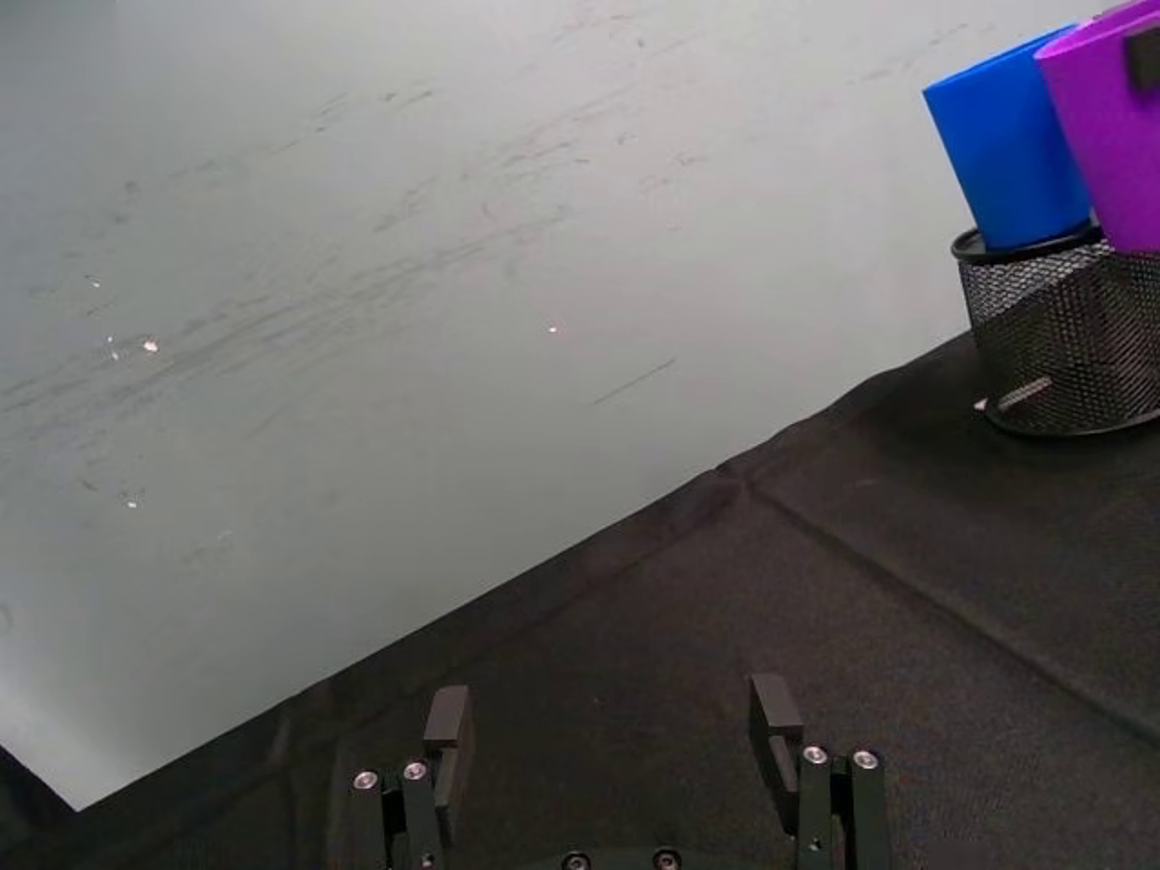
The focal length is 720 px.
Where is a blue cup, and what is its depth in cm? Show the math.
Pixel: (997, 122)
Edge pixels: (996, 57), (1068, 231)
Size in pixels = √((1068 − 996)² + (231 − 57)²) = 188 px
Actual size ≈ 8.1 cm
Depth = focal length × actual size ÷ size in pixels = 720 × 8.1 ÷ 188 = 31.0 cm
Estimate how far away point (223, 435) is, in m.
0.625
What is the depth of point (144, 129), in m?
0.542
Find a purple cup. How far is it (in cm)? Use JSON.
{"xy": [1110, 116], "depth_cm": 27.1}
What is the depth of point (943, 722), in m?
0.249
